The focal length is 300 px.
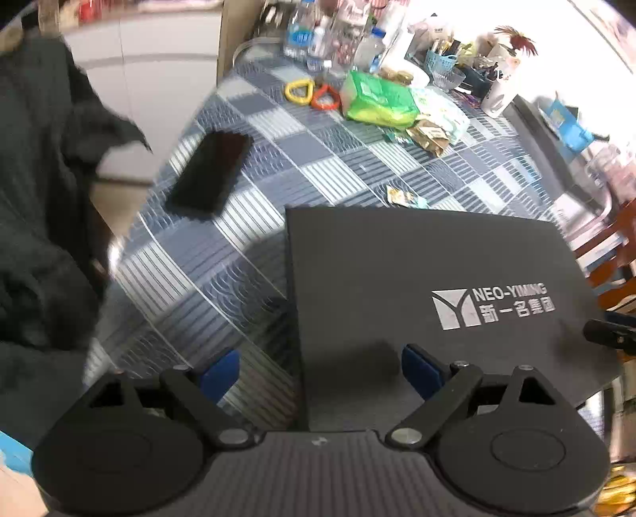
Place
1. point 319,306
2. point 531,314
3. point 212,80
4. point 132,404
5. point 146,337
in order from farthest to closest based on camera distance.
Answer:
point 212,80 > point 146,337 > point 531,314 > point 319,306 > point 132,404

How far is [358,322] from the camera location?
5.80 inches

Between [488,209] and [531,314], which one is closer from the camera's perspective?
[531,314]

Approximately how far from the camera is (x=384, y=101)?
45.2 cm

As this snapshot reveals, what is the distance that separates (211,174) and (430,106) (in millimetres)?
465

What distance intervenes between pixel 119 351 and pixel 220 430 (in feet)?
0.84

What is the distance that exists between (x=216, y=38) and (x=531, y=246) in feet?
2.62

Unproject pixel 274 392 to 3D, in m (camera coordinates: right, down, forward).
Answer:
(-0.043, 0.109, 0.268)

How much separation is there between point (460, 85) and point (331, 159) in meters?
0.66

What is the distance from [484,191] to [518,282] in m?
0.40

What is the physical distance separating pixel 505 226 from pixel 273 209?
0.854ft

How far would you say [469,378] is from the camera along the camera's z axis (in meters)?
0.08

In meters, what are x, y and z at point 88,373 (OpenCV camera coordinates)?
(-0.233, 0.095, 0.220)

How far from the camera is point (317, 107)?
47.3 cm

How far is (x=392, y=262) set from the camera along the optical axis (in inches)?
6.69

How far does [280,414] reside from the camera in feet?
0.85

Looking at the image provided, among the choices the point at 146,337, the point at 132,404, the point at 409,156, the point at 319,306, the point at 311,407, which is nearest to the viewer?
the point at 132,404

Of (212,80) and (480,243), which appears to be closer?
(480,243)

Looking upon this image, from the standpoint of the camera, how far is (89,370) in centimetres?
22.2

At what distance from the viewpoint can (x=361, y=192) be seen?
0.41m

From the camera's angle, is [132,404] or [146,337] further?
[146,337]

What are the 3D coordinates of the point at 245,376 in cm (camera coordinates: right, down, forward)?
(-7.0, 9.3, 26.8)

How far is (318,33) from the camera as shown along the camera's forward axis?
522 mm
